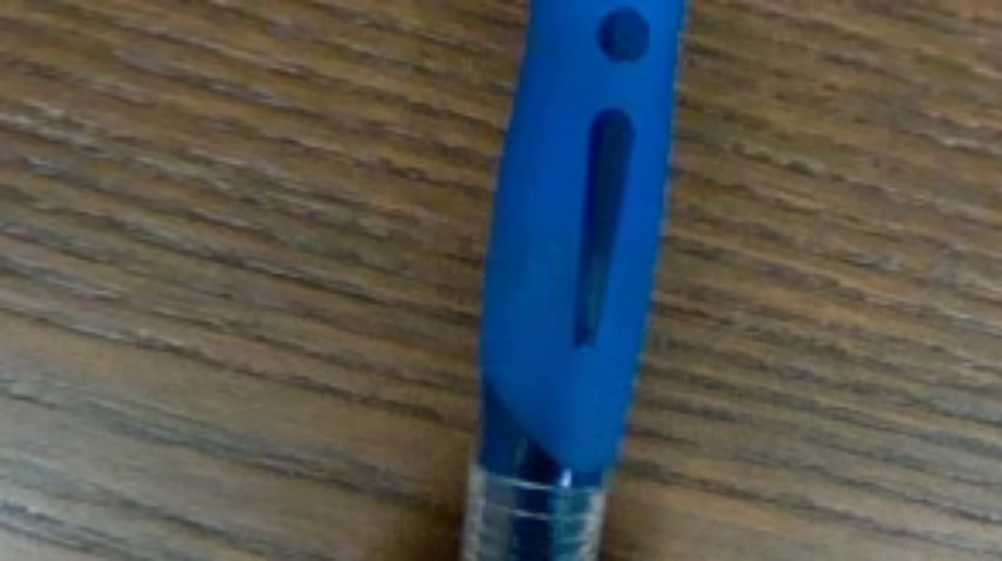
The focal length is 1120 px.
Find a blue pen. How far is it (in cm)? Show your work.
Location: (579, 193)
Opposite edges: (482, 388), (624, 411)
Apparent size = sqrt((624 - 482)^2 + (411 - 388)^2) = 144 px
True size ≈ 1.0 cm
Depth = focal length * true size / apparent size = 1120 * 1.0 / 144 = 7.8 cm
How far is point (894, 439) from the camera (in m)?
0.088
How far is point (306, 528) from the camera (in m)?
0.092
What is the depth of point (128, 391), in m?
0.090
